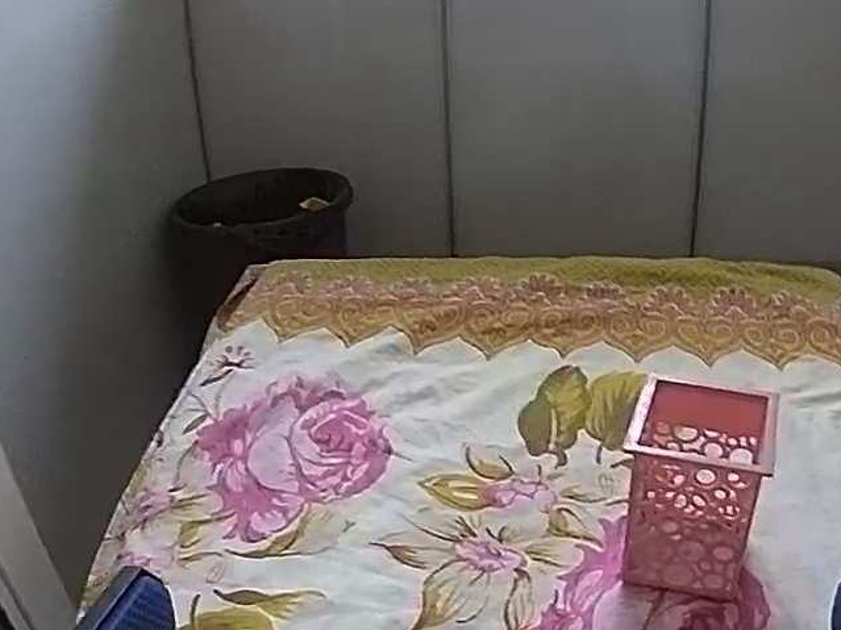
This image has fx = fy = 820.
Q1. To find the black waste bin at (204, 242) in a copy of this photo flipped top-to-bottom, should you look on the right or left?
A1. left

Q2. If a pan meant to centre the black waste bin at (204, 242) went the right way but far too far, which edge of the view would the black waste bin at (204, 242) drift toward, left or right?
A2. right

